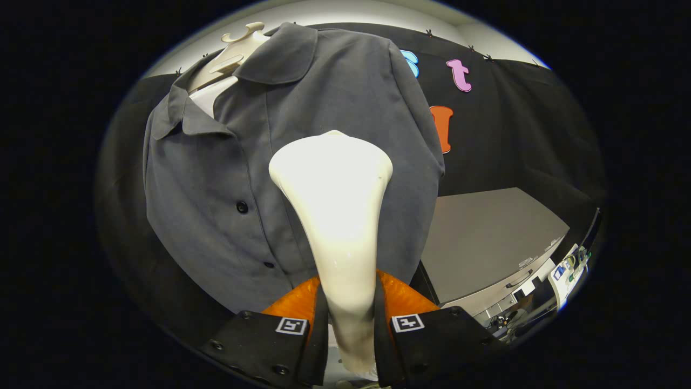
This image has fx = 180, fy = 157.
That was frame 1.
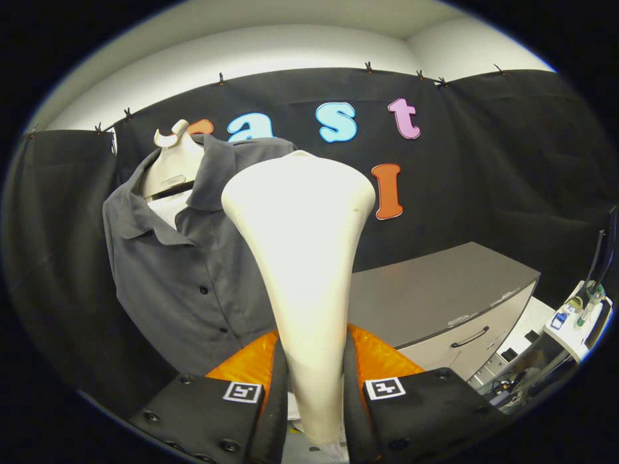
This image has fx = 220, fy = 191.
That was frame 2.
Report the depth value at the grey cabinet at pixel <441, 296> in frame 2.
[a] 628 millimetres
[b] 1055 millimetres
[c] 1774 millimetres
[a]
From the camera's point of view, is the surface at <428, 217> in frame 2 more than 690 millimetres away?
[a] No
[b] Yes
[b]
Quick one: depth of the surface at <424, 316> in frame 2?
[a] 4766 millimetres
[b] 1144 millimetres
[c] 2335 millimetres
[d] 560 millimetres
[d]
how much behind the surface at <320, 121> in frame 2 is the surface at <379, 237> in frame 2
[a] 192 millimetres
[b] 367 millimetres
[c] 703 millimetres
[a]
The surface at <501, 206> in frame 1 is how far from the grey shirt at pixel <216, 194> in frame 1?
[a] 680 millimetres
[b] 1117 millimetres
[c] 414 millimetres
[a]
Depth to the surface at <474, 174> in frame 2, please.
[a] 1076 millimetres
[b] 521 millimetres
[a]
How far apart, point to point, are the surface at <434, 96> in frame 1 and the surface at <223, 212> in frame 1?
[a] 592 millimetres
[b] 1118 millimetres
[b]
